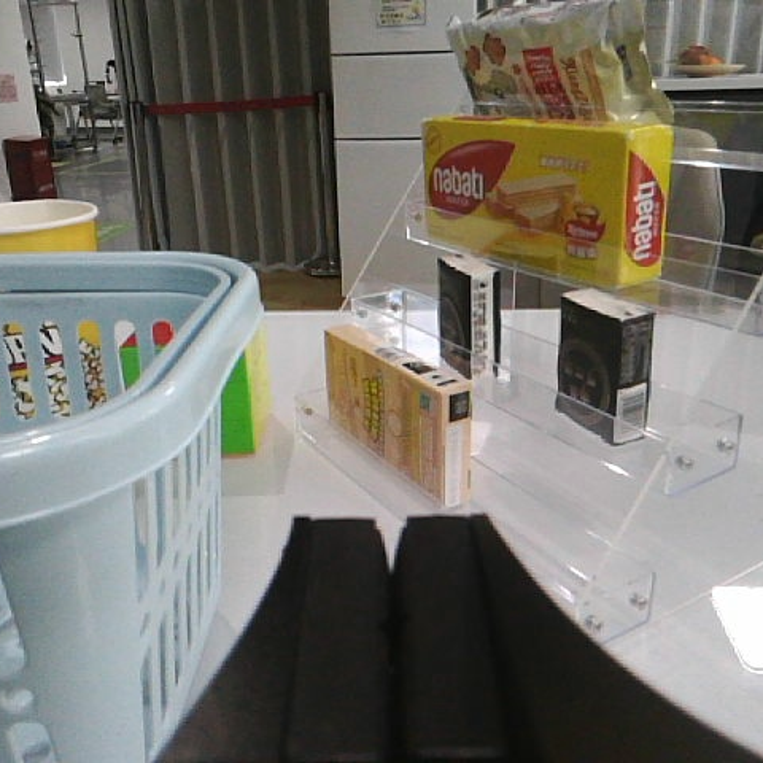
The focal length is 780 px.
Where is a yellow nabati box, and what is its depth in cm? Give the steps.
Position in the image: (563, 199)
Endpoints: (542, 269), (548, 122)
Apparent size = √((548 − 542)² + (269 − 122)²) = 147 px
Physical size ≈ 9.0 cm
Depth = focal length × physical size ÷ apparent size = 780 × 9.0 ÷ 147 = 47.8 cm
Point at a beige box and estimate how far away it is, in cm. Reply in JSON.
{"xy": [404, 406], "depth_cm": 50.7}
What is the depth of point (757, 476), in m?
0.535
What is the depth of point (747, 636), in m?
0.390
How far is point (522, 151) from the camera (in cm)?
49.2
